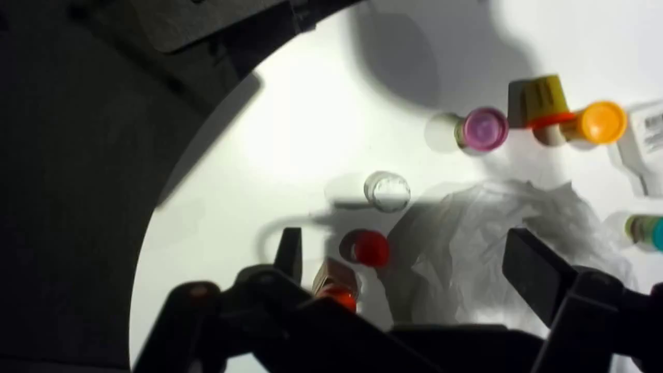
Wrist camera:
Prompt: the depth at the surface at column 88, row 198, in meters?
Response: 1.275 m

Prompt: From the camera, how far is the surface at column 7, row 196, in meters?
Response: 1.279 m

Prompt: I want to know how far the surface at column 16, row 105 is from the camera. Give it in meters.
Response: 1.251 m

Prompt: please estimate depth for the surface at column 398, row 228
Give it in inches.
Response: 19.5 in

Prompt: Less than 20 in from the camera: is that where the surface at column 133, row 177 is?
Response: No

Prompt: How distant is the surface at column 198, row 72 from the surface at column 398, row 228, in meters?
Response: 0.997 m

